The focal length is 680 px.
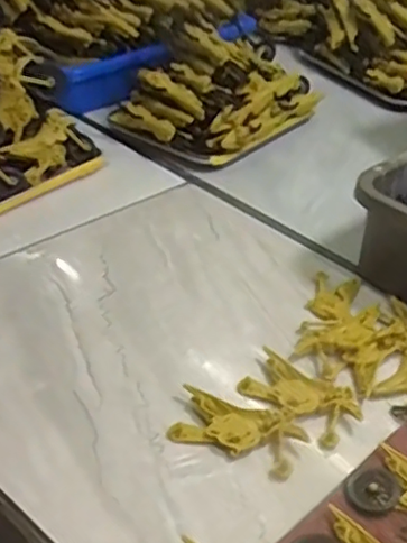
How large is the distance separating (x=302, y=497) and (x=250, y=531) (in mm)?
47

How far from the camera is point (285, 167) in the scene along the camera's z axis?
0.874 m

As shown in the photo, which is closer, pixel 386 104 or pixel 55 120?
pixel 55 120

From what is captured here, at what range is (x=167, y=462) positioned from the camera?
47.7cm

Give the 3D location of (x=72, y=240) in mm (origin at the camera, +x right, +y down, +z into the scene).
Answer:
(-127, -27, 698)

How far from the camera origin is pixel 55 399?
0.522 metres

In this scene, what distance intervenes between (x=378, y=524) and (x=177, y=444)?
6.17 inches

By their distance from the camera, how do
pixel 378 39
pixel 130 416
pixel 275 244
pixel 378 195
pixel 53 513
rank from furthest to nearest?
pixel 378 39 → pixel 275 244 → pixel 378 195 → pixel 130 416 → pixel 53 513

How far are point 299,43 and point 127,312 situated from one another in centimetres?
72.3

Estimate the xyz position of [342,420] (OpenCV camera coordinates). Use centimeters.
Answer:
(10.7, 11.5, 50.8)

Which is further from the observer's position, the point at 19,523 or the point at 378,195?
the point at 378,195

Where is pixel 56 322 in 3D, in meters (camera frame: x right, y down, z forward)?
(-0.125, 0.046, 0.595)

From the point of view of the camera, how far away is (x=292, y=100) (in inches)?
36.58

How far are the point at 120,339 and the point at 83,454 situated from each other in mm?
130

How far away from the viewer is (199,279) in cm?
66.2

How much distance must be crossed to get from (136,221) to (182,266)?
91 mm

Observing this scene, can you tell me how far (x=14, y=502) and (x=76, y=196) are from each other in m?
0.396

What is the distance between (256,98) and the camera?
0.863 metres

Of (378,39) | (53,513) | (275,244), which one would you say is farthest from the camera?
(378,39)

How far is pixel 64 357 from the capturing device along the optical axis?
0.558m

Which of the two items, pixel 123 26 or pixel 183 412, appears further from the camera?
pixel 123 26

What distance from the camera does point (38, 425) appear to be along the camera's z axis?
1.634 ft

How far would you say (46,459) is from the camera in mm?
472
